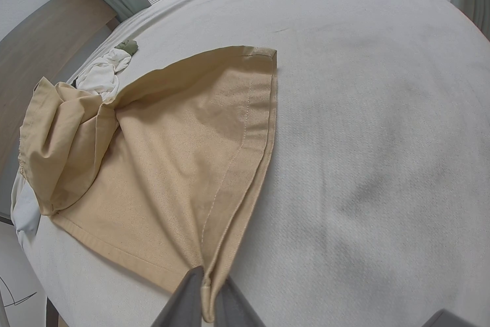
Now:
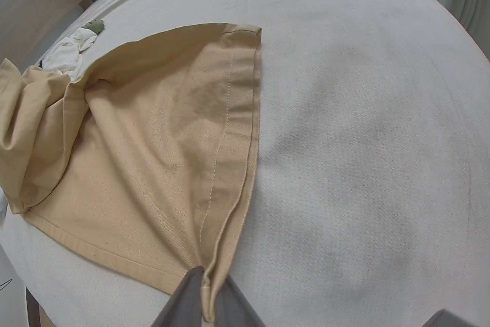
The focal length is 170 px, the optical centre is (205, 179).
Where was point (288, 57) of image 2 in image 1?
[353, 92]
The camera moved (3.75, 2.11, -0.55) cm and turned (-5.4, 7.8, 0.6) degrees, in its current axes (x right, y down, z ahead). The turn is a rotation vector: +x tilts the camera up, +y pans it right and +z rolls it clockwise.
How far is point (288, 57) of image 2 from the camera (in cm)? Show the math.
In image 1: (353, 92)
Lens distortion: too large to triangulate
Depth by eye ≈ 12.1 cm
